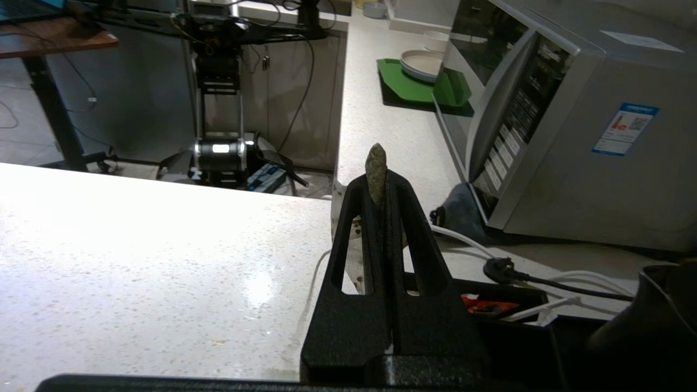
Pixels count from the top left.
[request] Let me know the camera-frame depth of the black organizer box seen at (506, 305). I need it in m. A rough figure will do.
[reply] 0.3 metres.
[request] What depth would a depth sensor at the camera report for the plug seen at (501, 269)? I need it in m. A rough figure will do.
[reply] 0.5 metres.
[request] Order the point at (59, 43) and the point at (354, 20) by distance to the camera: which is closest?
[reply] The point at (59, 43).
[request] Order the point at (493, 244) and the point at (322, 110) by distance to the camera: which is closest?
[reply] The point at (493, 244).
